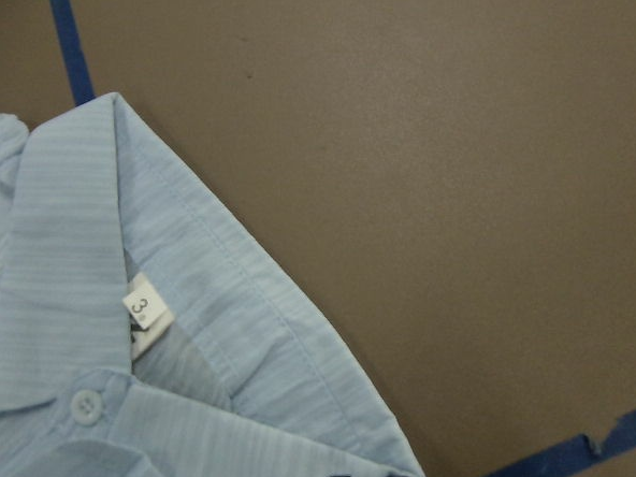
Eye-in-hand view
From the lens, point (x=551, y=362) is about 16.4 centimeters away.
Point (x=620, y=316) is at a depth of 16.6 centimeters.
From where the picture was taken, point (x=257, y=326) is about 17.6 centimeters away.
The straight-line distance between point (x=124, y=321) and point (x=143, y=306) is 0.9 centimeters.
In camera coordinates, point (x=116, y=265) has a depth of 19.3 centimeters.
